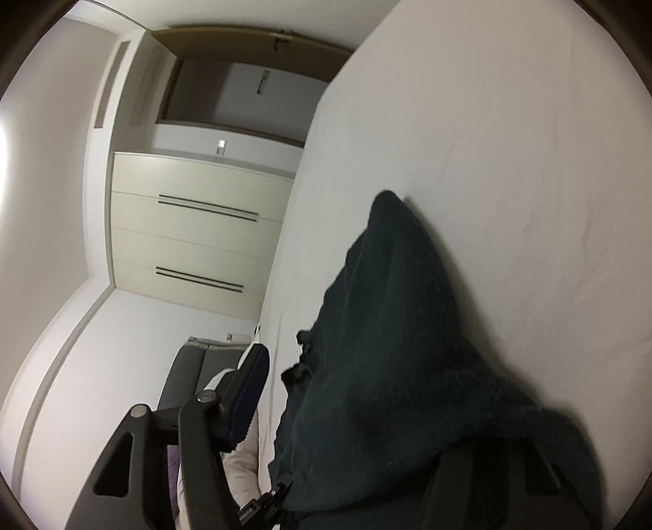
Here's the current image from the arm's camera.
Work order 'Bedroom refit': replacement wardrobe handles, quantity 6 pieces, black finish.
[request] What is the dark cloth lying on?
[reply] A bed with a white sheet.
[request] Which sits closer to the camera, the cream wardrobe seen at (195,228) or the bed sheet seen at (509,163), in this frame?
[reply] the bed sheet
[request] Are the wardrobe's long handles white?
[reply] No, they're dark.
[request] how far the sweater seen at (387,347) from the cream wardrobe seen at (195,228)
[reply] approx. 240 centimetres
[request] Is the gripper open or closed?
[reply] Open.
[request] Of the sweater seen at (387,347) and pixel (162,252), is the latter farther from the camera?
[reply] yes
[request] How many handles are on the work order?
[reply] The work order lists 6 replacement handles.
[request] Checking: how far is pixel (279,155) from my camera right now?
[reply] approx. 234 centimetres
